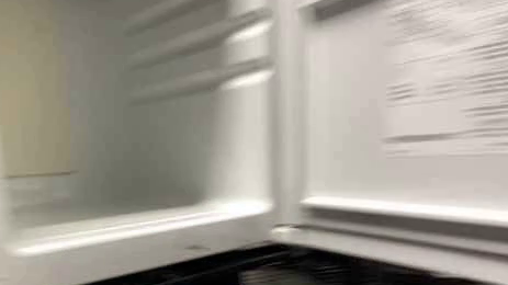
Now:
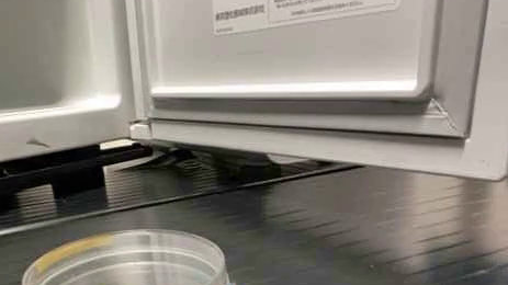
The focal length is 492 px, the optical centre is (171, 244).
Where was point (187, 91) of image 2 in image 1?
[349, 205]
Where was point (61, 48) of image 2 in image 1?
[209, 156]
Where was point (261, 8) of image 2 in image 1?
[448, 136]
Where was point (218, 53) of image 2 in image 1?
[390, 172]
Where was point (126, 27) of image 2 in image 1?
[280, 141]
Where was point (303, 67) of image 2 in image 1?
[499, 195]
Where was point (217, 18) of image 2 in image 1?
[391, 140]
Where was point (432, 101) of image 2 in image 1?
out of view
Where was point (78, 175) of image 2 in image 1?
[228, 278]
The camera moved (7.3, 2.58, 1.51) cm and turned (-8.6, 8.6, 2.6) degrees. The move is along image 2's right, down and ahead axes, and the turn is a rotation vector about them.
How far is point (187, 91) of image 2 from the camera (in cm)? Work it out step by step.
Match in image 1: (349, 205)
Lens distortion: small
With the camera's turn undone = (349, 205) rotated by (8.6, -8.6, -2.6) degrees = (269, 126)
Shift in x = 269 - 187 = 82 px
Pixels from centre = 269 - 171 = 98 px
Depth = (focal length · move right - pixels from centre · move ahead) / shift = (492 · 7.3 - 98 · 1.51) / 82 = (3591.6 - 147.98) / 82 = 3443.62 / 82 = 42.0 cm
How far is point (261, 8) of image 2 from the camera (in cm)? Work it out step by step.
Match in image 1: (448, 136)
Lens distortion: small
With the camera's turn undone = (448, 136) rotated by (8.6, -8.6, -2.6) degrees = (361, 55)
Shift in x = 361 - 261 = 100 px
Pixels from centre = 361 - 171 = 190 px
Depth = (focal length · move right - pixels from centre · move ahead) / shift = (492 · 7.3 - 190 · 1.51) / 100 = (3591.6 - 286.9) / 100 = 3304.7 / 100 = 33.0 cm
